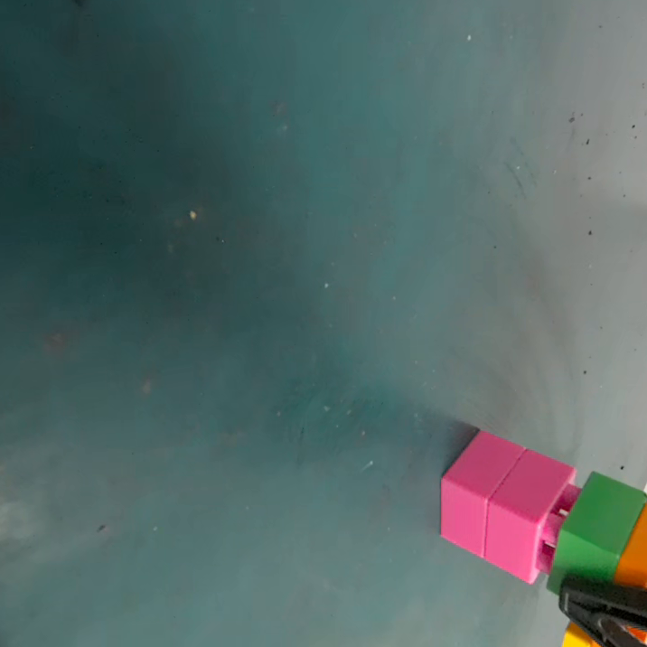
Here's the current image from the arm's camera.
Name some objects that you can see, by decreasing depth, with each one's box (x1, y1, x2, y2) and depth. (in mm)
pink toy block: [441, 432, 526, 557], 213 mm
pink toy block: [483, 450, 578, 582], 202 mm

